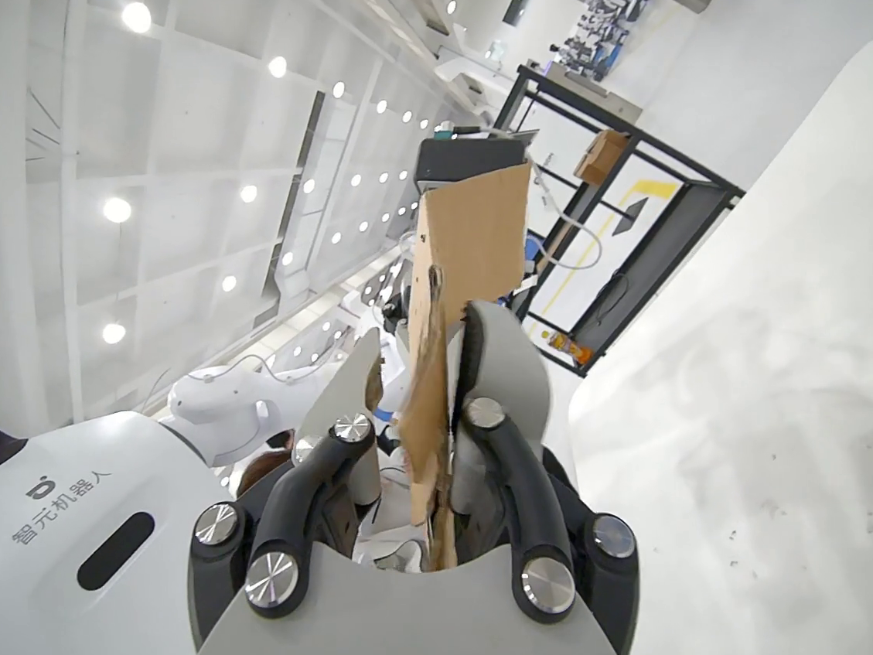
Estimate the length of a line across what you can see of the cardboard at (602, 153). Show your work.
Actual span ≈ 16.9 cm
Opposite edges: (585, 181), (616, 132)
Apparent span = √((616 - 585)² + (181 - 132)²) = 58 px
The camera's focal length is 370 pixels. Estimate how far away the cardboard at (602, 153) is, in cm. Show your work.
Distance = focal length · actual span / apparent span = 370 · 16.9 / 58 = 107.8 cm
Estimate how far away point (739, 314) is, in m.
0.364
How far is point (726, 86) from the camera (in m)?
2.057
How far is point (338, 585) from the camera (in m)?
0.061
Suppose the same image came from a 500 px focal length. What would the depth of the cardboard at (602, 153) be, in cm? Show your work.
Distance = focal length · actual span / apparent span = 500 · 16.9 / 58 = 145.7 cm
